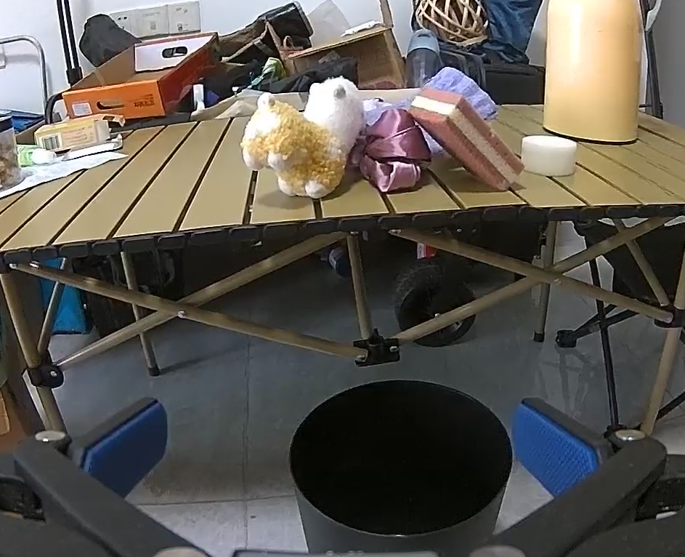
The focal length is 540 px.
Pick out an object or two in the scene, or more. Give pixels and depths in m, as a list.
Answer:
- white disc [548,155]: 0.525 m
- slatted folding table [171,213]: 0.482 m
- tall yellow thermos [592,31]: 0.607 m
- pink layered sponge [465,139]: 0.450 m
- crumpled purple cloth [391,147]: 0.484 m
- black round bin [399,467]: 0.651 m

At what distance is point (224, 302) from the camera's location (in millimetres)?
1357

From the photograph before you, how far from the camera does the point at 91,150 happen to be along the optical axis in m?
0.754

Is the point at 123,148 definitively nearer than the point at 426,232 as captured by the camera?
No

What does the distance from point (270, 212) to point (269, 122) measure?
0.078 m

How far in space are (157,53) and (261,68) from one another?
1.063 ft

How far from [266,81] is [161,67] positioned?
1.077ft

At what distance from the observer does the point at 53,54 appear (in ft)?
4.252

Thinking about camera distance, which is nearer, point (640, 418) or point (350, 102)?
point (350, 102)

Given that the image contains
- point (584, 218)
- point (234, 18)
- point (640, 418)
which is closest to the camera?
point (584, 218)

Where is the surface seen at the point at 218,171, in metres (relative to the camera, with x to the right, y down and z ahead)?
(-0.142, -0.121, 0.599)

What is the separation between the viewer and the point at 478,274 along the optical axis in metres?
1.417

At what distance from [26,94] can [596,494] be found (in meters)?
1.670

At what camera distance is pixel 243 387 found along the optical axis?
3.437 ft

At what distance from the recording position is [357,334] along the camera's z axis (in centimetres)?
119.9

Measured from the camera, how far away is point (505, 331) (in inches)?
45.93

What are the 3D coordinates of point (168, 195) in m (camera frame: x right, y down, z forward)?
(-0.178, -0.084, 0.532)

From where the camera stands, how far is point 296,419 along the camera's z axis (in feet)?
3.154
